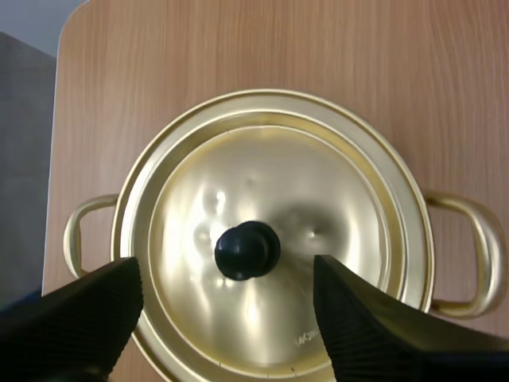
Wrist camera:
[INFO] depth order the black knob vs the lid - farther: The lid
